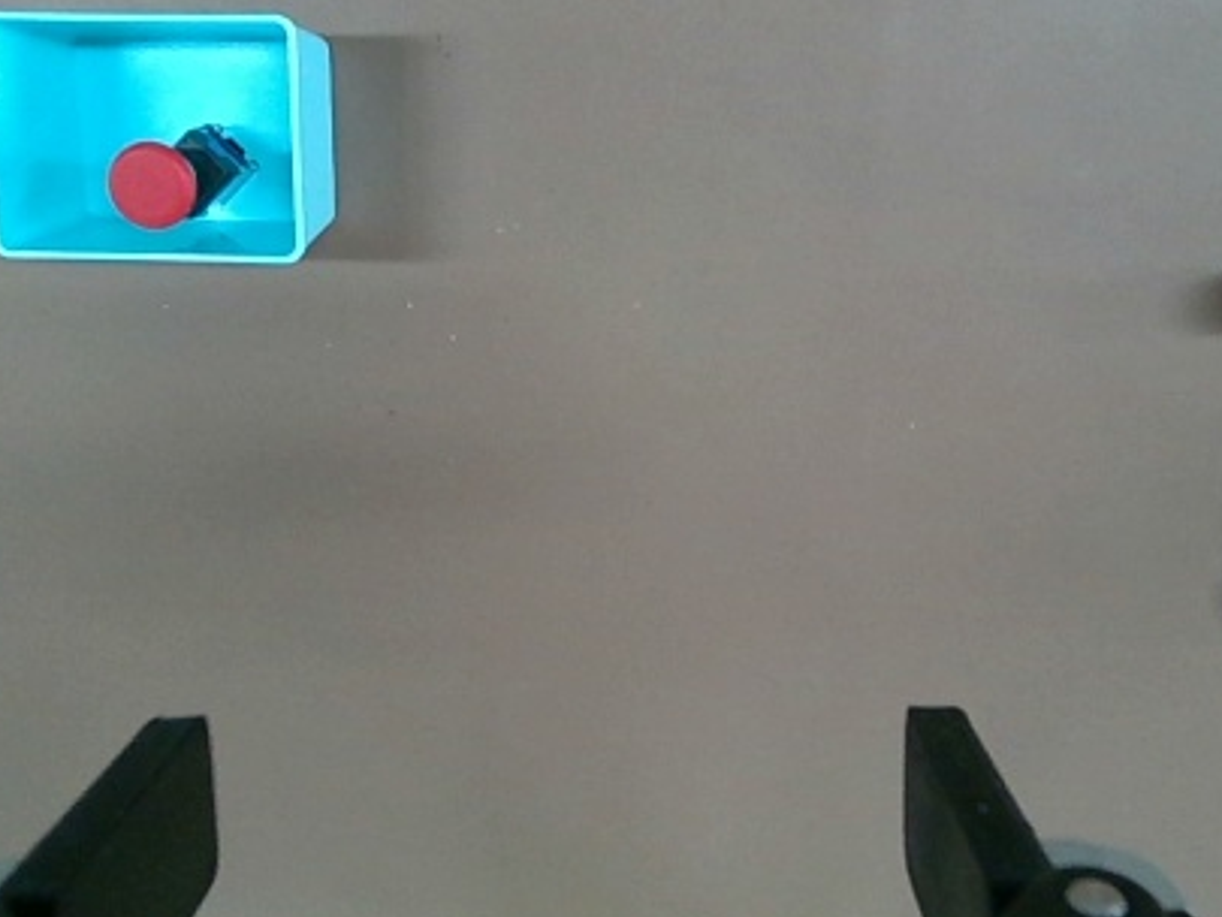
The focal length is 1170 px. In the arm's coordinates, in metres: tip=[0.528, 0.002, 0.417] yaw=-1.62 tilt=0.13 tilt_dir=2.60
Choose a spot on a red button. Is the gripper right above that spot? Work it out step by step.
Red button: at (152, 179)
Going straight down, the gripper lands at: (671, 248)
Error right in the picture ≈ -0.222 m
Error up in the picture ≈ 0.047 m
Picture right, in the arm's axes = (cos(yaw), sin(yaw)) = (cos(-1.62), sin(-1.62)) = (-0.049, -0.999)
Picture up, in the arm's axes = (-sin(yaw), cos(yaw)) = (0.999, -0.049)
Move = error right · picture right + error up · picture up = -0.222 · (-0.049, -0.999) + 0.047 · (0.999, -0.049) = (0.058, 0.219) m
Target = tip + move = (0.528, 0.002) + (0.058, 0.219) = (0.586, 0.221) m
Distance to move = √(0.058² + 0.219²) = 0.227 m
Lined up (within 0.02 m)? 0.227 ≥ 0.02, so no
